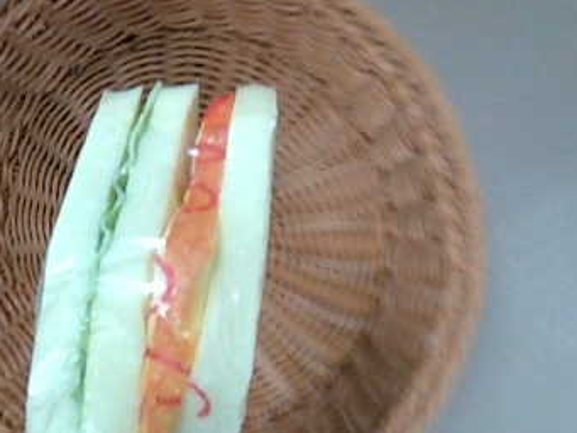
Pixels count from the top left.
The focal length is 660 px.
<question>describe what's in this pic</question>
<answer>A sandwich with pale bread, a green leafy layer and an orange filling lies in a round brown wicker basket on a plain grey surface.</answer>
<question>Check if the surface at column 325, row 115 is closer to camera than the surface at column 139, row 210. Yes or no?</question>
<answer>no</answer>
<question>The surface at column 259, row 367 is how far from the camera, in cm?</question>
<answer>~35.9 centimeters</answer>
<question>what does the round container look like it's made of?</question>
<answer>woven brown wicker</answer>
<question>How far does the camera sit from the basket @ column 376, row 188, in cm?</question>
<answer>~33.6 centimeters</answer>
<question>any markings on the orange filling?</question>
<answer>Yes, it has thin, squiggly red lines on it.</answer>
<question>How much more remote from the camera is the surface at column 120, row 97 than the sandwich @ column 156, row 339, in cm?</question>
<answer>~3.7 centimeters</answer>
